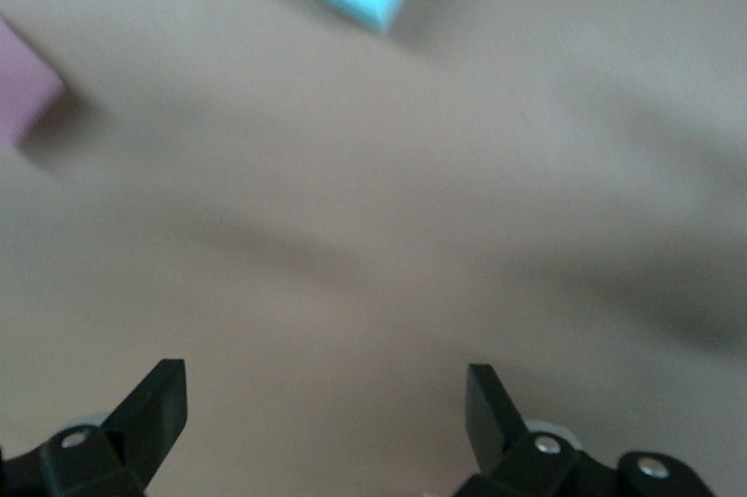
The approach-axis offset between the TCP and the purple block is 4.6 inches.
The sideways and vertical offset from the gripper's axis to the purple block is 7.4 inches left and 4.8 inches up.
